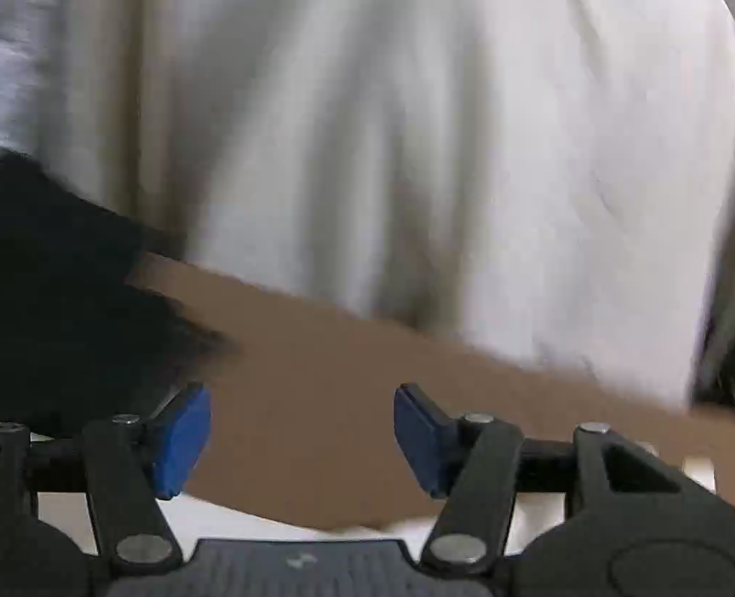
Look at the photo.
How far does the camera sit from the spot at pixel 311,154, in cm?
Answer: About 80.8 centimetres.
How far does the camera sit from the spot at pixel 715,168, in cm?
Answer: About 68.1 centimetres.
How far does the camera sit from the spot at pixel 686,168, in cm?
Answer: About 68.6 centimetres.
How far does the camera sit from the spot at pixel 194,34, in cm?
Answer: About 109.4 centimetres.
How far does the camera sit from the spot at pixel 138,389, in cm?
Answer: About 26.1 centimetres.
